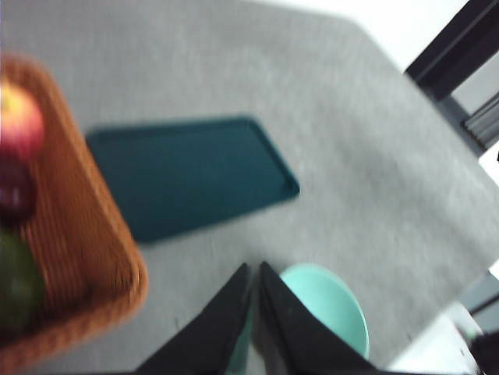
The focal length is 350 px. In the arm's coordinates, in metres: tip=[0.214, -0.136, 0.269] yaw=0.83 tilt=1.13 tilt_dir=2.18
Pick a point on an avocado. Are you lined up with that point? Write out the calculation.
Avocado: pixel (21, 280)
Spot straight below the gripper: below the image
Gap right in the image ≈ -0.103 m
Gap up in the image ≈ 0.062 m
Image right, in the arm's axes = (cos(yaw), sin(yaw)) = (cos(0.83), sin(0.83)) = (0.675, 0.738)
Image up, in the arm's axes = (-sin(yaw), cos(yaw)) = (-0.738, 0.675)
Move = gap right × image right + gap up × image up = -0.103 × (0.675, 0.738) + 0.062 × (-0.738, 0.675) = (-0.115, -0.034) m
Goal = tip + move = (0.214, -0.136) + (-0.115, -0.034) = (0.099, -0.170) m
Distance to move = √((-0.115)² + (-0.034)²) = 0.120 m
Lined up (within 0.02 m)? 0.120 ≥ 0.02, so no
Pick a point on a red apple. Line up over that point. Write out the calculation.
Red apple: pixel (21, 125)
Spot straight below the gripper: below the image
Gap right in the image ≈ -0.152 m
Gap up in the image ≈ 0.189 m
Image right, in the arm's axes = (cos(yaw), sin(yaw)) = (cos(0.83), sin(0.83)) = (0.675, 0.738)
Image up, in the arm's axes = (-sin(yaw), cos(yaw)) = (-0.738, 0.675)
Move = gap right × image right + gap up × image up = -0.152 × (0.675, 0.738) + 0.189 × (-0.738, 0.675) = (-0.242, 0.015) m
Goal = tip + move = (0.214, -0.136) + (-0.242, 0.015) = (-0.028, -0.121) m
Distance to move = √((-0.242)² + 0.015²) = 0.242 m
Already lined up (within 0.02 m)? 0.242 ≥ 0.02, so no
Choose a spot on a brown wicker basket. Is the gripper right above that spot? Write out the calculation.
Brown wicker basket: pixel (76, 234)
Spot straight below the gripper: below the image
Gap right in the image ≈ -0.083 m
Gap up in the image ≈ 0.126 m
Image right, in the arm's axes = (cos(yaw), sin(yaw)) = (cos(0.83), sin(0.83)) = (0.675, 0.738)
Image up, in the arm's axes = (-sin(yaw), cos(yaw)) = (-0.738, 0.675)
Move = gap right × image right + gap up × image up = -0.083 × (0.675, 0.738) + 0.126 × (-0.738, 0.675) = (-0.149, 0.024) m
Goal = tip + move = (0.214, -0.136) + (-0.149, 0.024) = (0.065, -0.112) m
Distance to move = √((-0.149)² + 0.024²) = 0.151 m
Lined up (within 0.02 m)? 0.151 ≥ 0.02, so no
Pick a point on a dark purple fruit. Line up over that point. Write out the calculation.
Dark purple fruit: pixel (18, 191)
Spot straight below the gripper: below the image
Gap right in the image ≈ -0.132 m
Gap up in the image ≈ 0.133 m
Image right, in the arm's axes = (cos(yaw), sin(yaw)) = (cos(0.83), sin(0.83)) = (0.675, 0.738)
Image up, in the arm's axes = (-sin(yaw), cos(yaw)) = (-0.738, 0.675)
Move = gap right × image right + gap up × image up = -0.132 × (0.675, 0.738) + 0.133 × (-0.738, 0.675) = (-0.187, -0.008) m
Goal = tip + move = (0.214, -0.136) + (-0.187, -0.008) = (0.027, -0.144) m
Distance to move = √((-0.187)² + (-0.008)²) = 0.187 m
Already lined up (within 0.02 m)? 0.187 ≥ 0.02, so no
